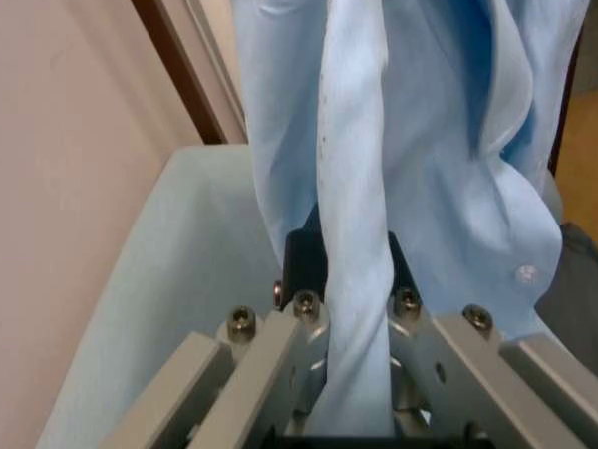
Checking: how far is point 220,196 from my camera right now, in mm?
Approximately 600 millimeters.
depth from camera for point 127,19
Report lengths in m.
Approximately 0.694 meters.
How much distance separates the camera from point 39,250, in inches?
Approximately 17.4 inches.
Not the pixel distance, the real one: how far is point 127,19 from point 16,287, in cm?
Approximately 48.6 centimeters.
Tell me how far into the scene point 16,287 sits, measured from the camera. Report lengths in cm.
Approximately 40.5 centimeters.
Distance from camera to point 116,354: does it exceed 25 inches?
No.
